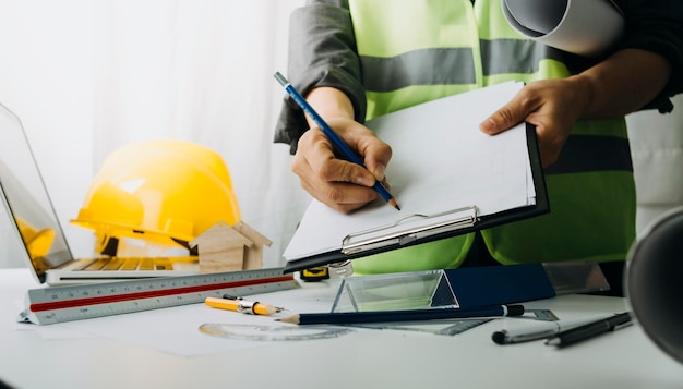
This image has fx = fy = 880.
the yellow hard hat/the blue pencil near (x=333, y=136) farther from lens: The yellow hard hat.
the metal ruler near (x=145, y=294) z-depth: 805 mm.
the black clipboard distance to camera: 742 mm.
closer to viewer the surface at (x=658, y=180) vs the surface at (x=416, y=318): The surface at (x=416, y=318).
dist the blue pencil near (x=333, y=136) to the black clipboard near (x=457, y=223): 178 mm.
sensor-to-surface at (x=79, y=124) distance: 1510 mm.
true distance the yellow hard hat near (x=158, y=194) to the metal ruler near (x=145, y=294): 429 mm.
